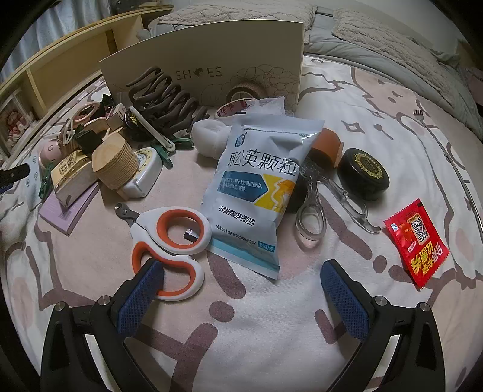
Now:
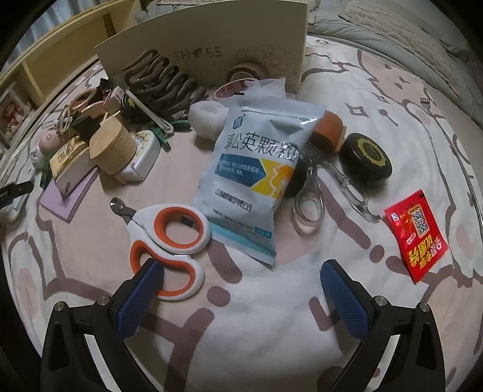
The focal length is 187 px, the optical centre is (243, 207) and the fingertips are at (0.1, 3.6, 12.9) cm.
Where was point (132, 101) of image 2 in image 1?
[135, 118]
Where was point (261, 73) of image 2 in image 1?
[260, 92]
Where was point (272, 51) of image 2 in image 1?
[271, 71]
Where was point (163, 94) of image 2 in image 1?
[166, 113]
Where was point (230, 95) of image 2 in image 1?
[231, 114]
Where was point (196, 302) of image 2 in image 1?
[197, 316]
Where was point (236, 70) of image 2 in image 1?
[236, 90]
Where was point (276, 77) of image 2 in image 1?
[275, 96]
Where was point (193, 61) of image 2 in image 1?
[194, 81]
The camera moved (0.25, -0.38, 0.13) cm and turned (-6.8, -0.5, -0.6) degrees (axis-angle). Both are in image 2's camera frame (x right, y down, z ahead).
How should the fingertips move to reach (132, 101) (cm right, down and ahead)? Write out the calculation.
Match in image 1: (135, 118)
Lens distortion: too large to triangulate
Depth by eye ≈ 14.0 cm
Right of the camera ≈ -11.1 cm
Down from the camera ≈ -10.6 cm
Offset = (right, down, depth) - fingertips = (-11.1, -10.6, 14.0) - (0.1, 3.6, 12.9) = (-11.2, -14.2, 1.1) cm
Is that point where the fingertips would close? no
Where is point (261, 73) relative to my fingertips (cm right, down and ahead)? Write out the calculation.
Match in image 1: (260, 92)
Lens distortion: too large to triangulate
Depth by eye ≈ 15.0 cm
Right of the camera ≈ 1.8 cm
Down from the camera ≈ -13.4 cm
Offset = (right, down, depth) - fingertips = (1.8, -13.4, 15.0) - (0.1, 3.6, 12.9) = (1.7, -17.0, 2.1) cm
Is that point where the fingertips would close? no
